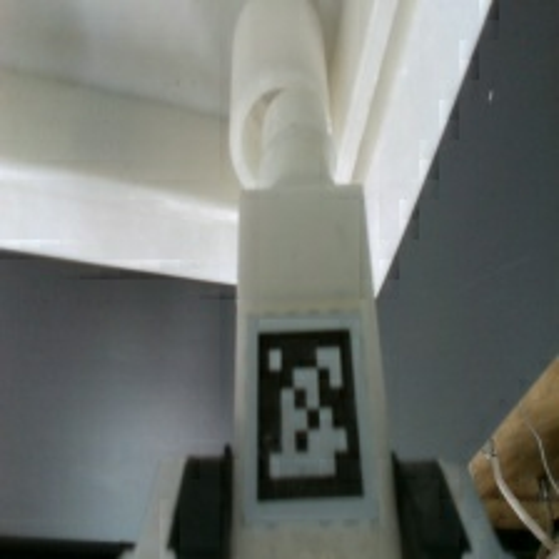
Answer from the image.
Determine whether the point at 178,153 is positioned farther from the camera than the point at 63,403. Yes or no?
no
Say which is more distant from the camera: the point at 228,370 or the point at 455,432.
That's the point at 455,432.
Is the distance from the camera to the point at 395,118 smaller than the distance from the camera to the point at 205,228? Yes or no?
yes
